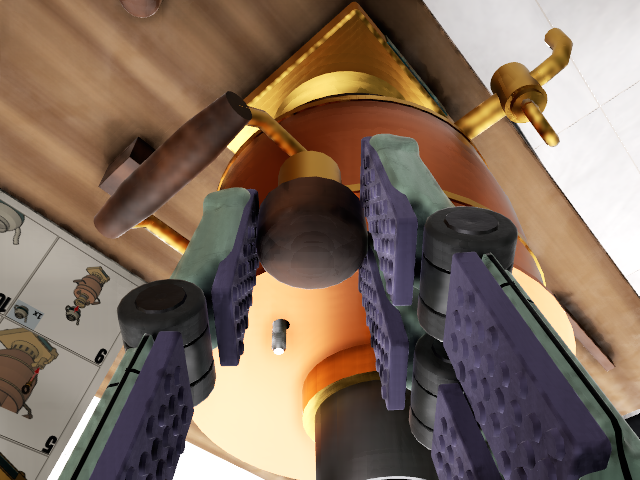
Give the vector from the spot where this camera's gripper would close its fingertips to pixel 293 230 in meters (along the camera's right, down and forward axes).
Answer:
(-0.004, -0.005, -0.001)

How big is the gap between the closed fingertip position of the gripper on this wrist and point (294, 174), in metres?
0.027

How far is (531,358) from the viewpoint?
0.204ft

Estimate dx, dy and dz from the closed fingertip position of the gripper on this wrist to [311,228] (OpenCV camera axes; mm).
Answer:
(0, -5, -2)

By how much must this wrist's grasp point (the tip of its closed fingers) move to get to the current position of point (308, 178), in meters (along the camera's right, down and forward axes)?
(-0.001, -0.018, 0.005)

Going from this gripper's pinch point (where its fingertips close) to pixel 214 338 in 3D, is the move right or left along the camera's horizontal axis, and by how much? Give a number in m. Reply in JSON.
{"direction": "left", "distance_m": 0.019}

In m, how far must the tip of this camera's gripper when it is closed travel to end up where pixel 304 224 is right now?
0.007

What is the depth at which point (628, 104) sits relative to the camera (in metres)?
1.292

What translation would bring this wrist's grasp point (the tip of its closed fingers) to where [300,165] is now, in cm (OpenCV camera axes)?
(-0.3, -2.3, 1.9)

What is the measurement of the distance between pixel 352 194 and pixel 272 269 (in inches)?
1.07

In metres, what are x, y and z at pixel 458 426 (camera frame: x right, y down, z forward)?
(0.022, 0.029, 0.088)

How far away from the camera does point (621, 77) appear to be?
1.249 metres

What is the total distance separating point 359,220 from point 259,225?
24 millimetres

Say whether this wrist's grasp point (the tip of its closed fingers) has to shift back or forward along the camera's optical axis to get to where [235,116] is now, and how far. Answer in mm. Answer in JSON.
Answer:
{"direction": "forward", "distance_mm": 83}

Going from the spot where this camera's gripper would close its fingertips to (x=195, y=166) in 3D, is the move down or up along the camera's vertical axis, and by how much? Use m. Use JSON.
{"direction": "up", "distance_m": 0.033}

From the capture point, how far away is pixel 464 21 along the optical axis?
1159 millimetres

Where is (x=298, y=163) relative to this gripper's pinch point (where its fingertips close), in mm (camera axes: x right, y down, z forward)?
(-4, -23, 20)

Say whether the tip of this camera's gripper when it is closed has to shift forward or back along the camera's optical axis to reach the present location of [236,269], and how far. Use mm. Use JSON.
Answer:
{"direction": "back", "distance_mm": 23}

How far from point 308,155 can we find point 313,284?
1.43 inches

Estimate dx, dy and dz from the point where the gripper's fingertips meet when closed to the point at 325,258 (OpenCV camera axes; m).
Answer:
(0.003, 0.002, 0.003)
